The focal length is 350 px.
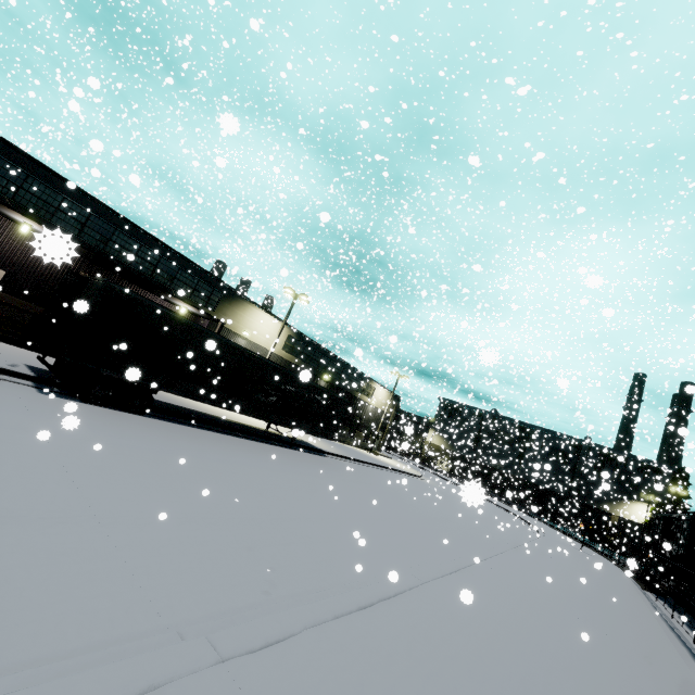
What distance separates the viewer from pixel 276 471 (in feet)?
41.8

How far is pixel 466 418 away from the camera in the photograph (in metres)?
77.9

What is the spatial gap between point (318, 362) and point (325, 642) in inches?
1167

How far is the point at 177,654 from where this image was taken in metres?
3.05

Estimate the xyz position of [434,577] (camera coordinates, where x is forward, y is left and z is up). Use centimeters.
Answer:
(771, -194, -510)

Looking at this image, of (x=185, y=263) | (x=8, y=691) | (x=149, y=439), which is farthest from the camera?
(x=185, y=263)

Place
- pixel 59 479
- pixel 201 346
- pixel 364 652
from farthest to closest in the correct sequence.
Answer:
1. pixel 201 346
2. pixel 59 479
3. pixel 364 652

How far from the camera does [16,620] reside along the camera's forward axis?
3.09m

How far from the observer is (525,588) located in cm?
1002

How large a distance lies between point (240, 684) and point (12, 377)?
11900mm

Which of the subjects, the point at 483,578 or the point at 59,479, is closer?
the point at 59,479

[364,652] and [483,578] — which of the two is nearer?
[364,652]

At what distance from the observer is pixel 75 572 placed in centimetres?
392

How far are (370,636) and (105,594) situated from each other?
3.23 metres

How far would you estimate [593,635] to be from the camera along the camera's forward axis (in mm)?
8352

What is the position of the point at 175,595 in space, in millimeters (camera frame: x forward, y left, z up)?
(4211, 2086, -3007)

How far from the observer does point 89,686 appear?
97.4 inches

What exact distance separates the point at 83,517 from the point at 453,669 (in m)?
5.56

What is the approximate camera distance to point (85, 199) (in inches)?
695

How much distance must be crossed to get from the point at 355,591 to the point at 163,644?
306cm

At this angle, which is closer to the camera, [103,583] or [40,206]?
[103,583]

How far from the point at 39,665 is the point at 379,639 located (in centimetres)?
364

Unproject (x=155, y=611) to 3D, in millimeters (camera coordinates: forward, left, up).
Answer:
(3836, 2116, -2919)
